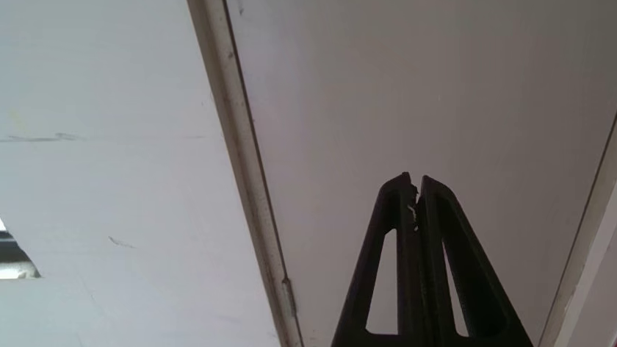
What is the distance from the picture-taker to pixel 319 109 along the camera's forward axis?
750mm

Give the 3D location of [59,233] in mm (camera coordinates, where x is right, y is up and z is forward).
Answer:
(-475, -118, 984)

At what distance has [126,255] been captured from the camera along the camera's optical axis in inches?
39.37

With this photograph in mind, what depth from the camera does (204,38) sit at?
2.316 feet

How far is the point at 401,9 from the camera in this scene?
2.073 ft

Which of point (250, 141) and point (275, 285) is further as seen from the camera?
point (275, 285)

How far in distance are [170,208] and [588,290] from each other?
82.3 centimetres

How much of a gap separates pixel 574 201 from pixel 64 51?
0.836 metres

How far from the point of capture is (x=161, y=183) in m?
0.865

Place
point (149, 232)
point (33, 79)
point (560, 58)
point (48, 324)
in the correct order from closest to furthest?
point (560, 58) < point (33, 79) < point (149, 232) < point (48, 324)

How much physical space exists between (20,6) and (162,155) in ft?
0.867

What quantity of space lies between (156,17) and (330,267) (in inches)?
22.13

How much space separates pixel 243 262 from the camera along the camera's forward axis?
97.0cm

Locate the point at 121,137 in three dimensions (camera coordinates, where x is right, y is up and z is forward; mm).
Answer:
(-293, 55, 813)

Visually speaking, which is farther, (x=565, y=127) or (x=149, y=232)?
(x=149, y=232)

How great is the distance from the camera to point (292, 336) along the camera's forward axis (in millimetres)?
1149

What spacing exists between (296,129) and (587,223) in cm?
55.8

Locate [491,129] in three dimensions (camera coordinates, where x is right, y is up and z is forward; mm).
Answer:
(286, 70, 722)

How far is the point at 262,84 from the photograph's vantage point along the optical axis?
0.738m

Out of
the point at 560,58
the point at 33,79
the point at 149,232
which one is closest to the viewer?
the point at 560,58

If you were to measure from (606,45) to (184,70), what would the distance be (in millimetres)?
585

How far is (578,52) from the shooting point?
62.5cm

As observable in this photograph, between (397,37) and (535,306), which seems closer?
(397,37)
